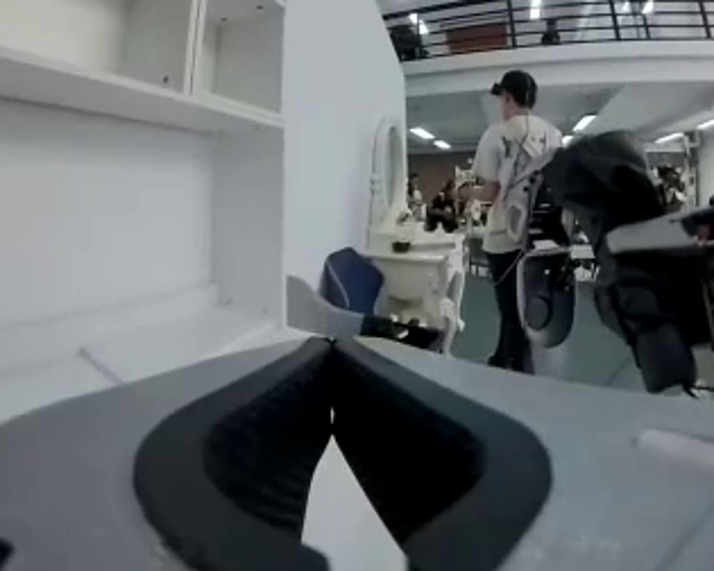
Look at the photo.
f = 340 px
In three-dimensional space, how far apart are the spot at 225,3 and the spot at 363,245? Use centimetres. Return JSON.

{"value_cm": 149.9}

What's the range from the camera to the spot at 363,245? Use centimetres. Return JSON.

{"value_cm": 198.6}

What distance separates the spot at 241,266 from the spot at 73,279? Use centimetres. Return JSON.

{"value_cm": 41.9}

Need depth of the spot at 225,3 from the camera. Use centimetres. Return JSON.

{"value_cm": 60.0}

